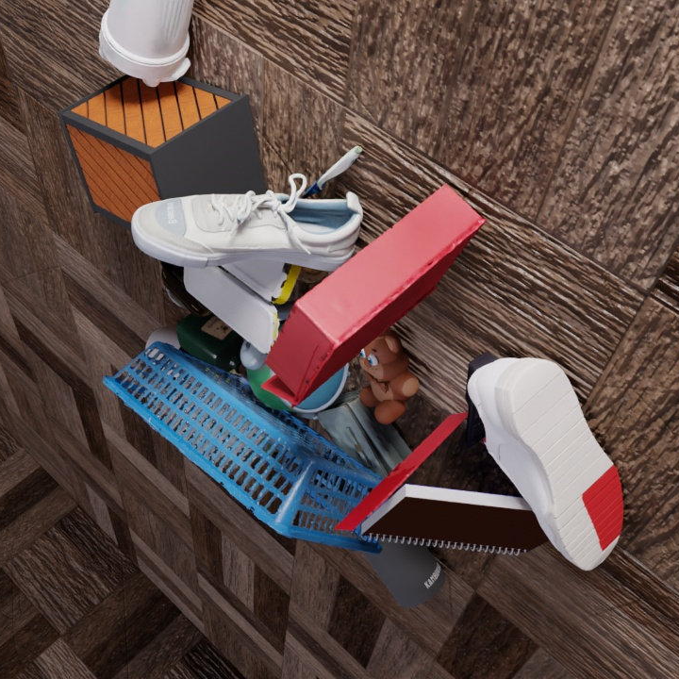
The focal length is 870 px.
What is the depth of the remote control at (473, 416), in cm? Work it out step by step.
Edge pixels: (484, 353), (469, 445)
Actual span across the line of sight ≈ 10.1 cm
Span in the image = √((484 - 469)² + (445 - 353)²) = 93 px
Distance from the camera = focal length × actual span / span in the image = 870 × 10.1 / 93 = 94.5 cm
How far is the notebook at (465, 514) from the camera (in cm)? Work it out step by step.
Edge pixels: (365, 519), (547, 540)
Actual span across the line of sight ≈ 20.7 cm
Span in the image = √((547 - 365)² + (540 - 519)²) = 183 px
Distance from the camera = focal length × actual span / span in the image = 870 × 20.7 / 183 = 98.4 cm
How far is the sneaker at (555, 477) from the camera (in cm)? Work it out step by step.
Edge pixels: (497, 358), (604, 559)
Actual span across the line of sight ≈ 23.2 cm
Span in the image = √((604 - 497)² + (559 - 358)²) = 228 px
Distance from the camera = focal length × actual span / span in the image = 870 × 23.2 / 228 = 88.5 cm
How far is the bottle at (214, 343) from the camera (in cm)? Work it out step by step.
Edge pixels: (176, 325), (239, 354)
Actual span across the line of sight ≈ 10.6 cm
Span in the image = √((239 - 176)² + (354 - 325)²) = 69 px
Distance from the camera = focal length × actual span / span in the image = 870 × 10.6 / 69 = 133.7 cm
